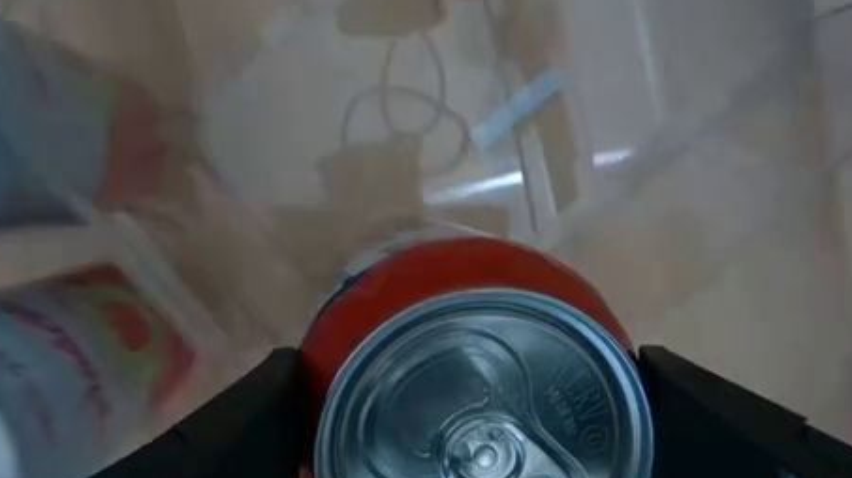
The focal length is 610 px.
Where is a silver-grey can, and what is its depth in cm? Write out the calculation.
Pixel: (482, 448)
Edge pixels: (315, 446), (651, 446)
Apparent span = 651 - 315 = 336 px
Physical span ≈ 5.1 cm
Distance = focal length · physical span / apparent span = 610 · 5.1 / 336 = 9.3 cm
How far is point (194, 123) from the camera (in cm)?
24.8
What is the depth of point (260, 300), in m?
0.259
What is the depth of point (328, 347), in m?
0.096
